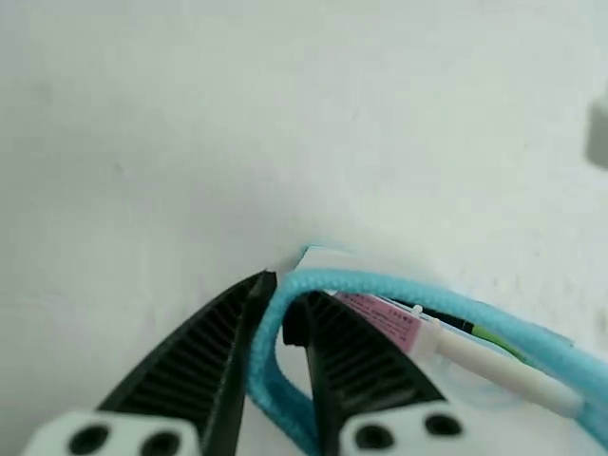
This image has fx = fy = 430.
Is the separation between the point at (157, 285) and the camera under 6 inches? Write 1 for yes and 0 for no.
0
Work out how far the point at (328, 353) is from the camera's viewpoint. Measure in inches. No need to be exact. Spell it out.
four inches
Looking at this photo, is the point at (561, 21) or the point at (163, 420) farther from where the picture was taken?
the point at (561, 21)
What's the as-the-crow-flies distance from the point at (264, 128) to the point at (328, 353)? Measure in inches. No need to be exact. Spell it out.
eight inches
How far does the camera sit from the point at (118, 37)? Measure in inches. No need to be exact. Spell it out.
ten inches
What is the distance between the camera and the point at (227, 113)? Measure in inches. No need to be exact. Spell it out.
ten inches
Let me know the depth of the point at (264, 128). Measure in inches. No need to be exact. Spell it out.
ten inches
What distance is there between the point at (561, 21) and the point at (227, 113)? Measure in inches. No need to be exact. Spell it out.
nine inches
